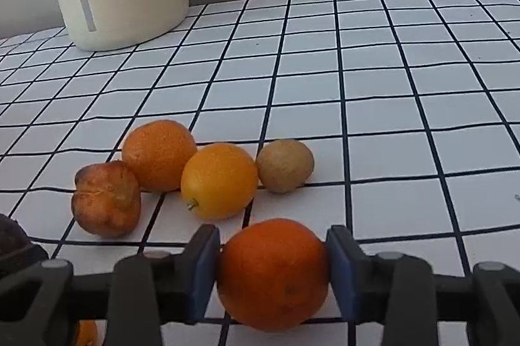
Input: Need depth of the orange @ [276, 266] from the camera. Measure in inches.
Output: 4.7
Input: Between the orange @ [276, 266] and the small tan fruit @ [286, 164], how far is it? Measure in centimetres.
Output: 10.0
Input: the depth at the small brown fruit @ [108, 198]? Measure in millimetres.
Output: 202
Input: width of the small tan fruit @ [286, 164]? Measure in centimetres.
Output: 2.7
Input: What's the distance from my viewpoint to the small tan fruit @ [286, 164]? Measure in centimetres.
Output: 21.7
